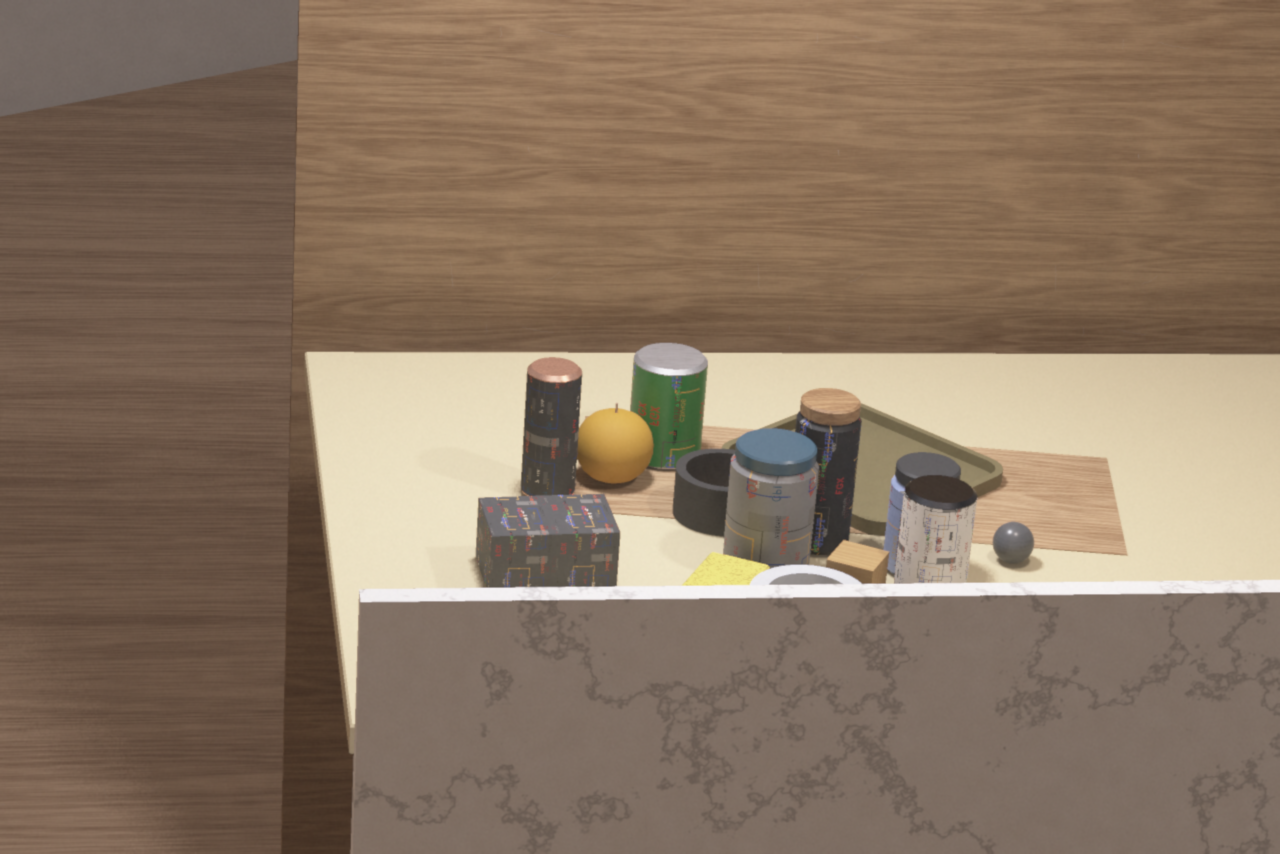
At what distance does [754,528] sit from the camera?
282.0cm

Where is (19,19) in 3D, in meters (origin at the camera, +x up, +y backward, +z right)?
(0.823, -6.203, -1.253)

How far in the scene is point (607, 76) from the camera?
325.2cm

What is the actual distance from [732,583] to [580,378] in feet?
0.927

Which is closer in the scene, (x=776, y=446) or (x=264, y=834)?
(x=776, y=446)

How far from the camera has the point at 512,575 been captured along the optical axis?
9.137ft

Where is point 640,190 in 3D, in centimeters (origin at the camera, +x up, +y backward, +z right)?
(25.5, -331.3, 0.1)

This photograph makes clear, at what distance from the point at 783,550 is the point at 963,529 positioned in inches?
6.80

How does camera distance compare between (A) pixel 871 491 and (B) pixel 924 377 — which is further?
(B) pixel 924 377

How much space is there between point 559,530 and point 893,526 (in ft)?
1.045

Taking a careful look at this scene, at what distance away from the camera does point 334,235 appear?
3283 mm

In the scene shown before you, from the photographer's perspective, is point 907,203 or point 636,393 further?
point 907,203

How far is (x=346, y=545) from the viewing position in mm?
2862

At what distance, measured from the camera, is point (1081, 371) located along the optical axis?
3353 mm

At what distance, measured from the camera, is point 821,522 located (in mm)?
2885

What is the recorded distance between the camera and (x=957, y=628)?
7.823 feet

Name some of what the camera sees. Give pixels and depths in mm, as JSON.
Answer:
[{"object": "can", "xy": [670, 399], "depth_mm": 3015}]

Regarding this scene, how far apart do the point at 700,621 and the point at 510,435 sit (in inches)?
31.12
